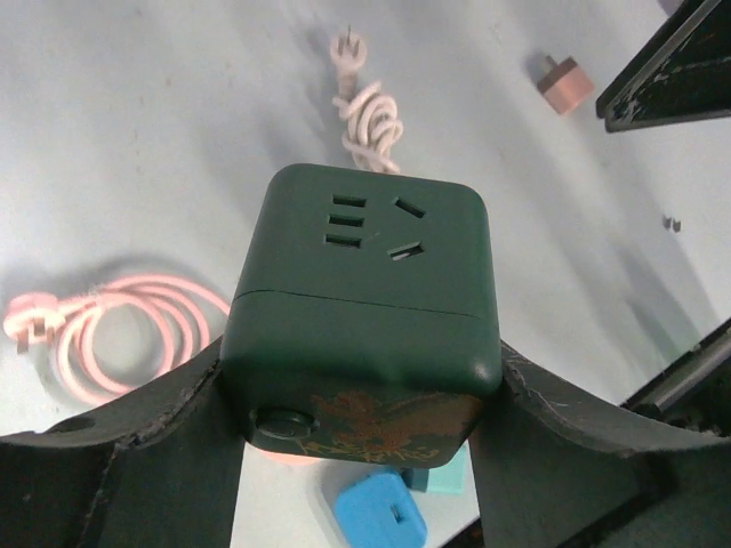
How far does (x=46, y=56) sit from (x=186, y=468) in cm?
45.1

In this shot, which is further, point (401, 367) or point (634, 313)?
point (634, 313)

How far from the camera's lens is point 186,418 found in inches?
3.37

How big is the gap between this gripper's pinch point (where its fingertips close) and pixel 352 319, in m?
0.052

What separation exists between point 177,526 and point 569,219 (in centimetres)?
48.8

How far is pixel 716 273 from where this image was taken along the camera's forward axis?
528 millimetres

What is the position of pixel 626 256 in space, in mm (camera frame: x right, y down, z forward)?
(270, -18, 503)

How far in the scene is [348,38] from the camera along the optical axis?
1.437 ft

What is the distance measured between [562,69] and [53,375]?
1.773 ft

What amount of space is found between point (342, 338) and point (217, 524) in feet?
0.166

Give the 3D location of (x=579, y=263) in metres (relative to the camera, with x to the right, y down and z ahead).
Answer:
(0.214, -0.011, 0.488)

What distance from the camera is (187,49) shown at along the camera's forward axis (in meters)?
0.437

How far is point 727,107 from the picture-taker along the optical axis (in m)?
0.215

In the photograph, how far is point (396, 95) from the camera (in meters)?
0.479

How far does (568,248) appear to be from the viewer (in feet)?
1.601

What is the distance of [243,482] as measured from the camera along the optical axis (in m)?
0.372

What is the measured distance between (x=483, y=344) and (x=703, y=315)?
531mm

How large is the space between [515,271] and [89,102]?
15.86 inches

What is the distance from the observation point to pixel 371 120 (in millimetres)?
421

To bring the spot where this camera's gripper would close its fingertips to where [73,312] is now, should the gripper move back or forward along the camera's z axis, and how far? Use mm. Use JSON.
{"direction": "forward", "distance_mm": 204}

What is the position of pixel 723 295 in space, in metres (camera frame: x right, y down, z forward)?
(0.388, 0.023, 0.524)

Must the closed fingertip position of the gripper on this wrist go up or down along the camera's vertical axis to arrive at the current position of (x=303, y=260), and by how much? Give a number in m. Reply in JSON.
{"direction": "up", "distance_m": 0.021}

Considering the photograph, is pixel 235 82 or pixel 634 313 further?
pixel 634 313

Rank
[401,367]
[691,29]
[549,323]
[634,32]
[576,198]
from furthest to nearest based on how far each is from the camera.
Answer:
[634,32] → [576,198] → [549,323] → [691,29] → [401,367]

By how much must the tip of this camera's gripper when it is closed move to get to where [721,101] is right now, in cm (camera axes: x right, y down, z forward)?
(16.0, -9.5, 6.6)

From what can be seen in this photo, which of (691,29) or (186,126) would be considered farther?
(186,126)

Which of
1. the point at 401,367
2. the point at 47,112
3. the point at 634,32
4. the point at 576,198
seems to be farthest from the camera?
the point at 634,32
